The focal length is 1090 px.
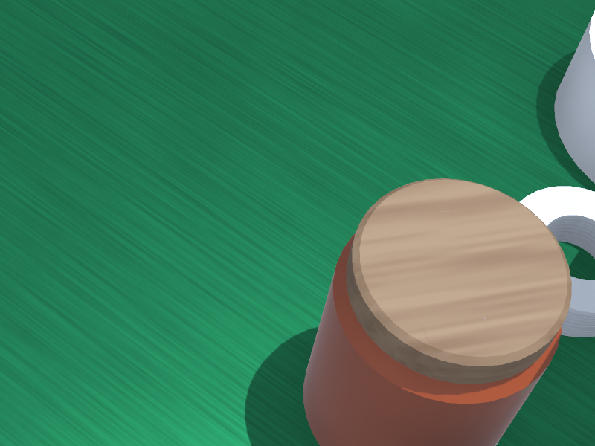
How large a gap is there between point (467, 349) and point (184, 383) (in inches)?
5.12

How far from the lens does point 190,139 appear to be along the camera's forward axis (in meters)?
0.471

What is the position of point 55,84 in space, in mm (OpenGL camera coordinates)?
(-106, 61, -479)

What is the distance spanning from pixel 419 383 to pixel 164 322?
12.8 centimetres

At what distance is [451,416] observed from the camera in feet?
1.086

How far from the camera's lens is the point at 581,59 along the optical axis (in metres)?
0.478

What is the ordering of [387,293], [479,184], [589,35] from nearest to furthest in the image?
[387,293] < [479,184] < [589,35]

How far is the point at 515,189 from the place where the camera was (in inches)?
18.79

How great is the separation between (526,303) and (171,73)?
0.228 m

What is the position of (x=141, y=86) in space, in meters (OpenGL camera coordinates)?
(-0.069, 0.061, -0.485)

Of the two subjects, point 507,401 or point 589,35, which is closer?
point 507,401

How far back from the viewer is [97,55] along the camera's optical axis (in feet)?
1.615

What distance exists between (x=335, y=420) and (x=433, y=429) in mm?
41

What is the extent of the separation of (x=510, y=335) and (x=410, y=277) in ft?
0.110

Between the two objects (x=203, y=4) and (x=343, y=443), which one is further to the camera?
(x=203, y=4)

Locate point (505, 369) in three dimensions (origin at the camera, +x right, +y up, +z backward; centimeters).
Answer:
(6.0, -4.3, -31.7)

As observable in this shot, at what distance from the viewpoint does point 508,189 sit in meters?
0.477

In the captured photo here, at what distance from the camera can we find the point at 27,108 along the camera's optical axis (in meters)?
0.469

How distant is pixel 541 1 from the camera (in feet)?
1.813

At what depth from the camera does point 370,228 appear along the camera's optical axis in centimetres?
33.3

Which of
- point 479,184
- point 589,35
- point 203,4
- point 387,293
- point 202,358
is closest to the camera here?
point 387,293

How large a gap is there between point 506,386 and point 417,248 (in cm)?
4.9

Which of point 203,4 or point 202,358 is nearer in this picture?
point 202,358
